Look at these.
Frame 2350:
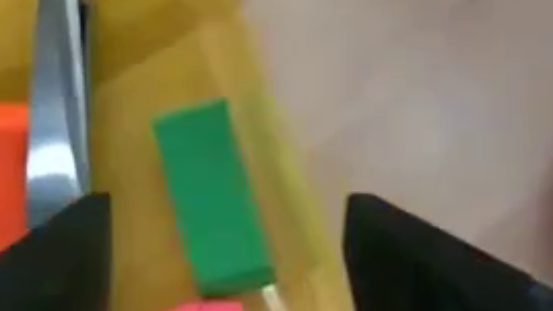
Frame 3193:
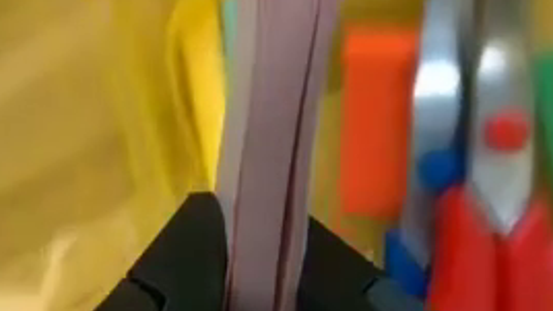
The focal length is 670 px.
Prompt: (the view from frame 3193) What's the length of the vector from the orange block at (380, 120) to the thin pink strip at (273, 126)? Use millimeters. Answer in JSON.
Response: {"result_mm": 114}

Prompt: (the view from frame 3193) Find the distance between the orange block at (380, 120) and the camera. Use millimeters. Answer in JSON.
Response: {"result_mm": 175}

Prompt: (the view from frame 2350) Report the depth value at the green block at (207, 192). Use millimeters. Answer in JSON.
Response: {"result_mm": 166}

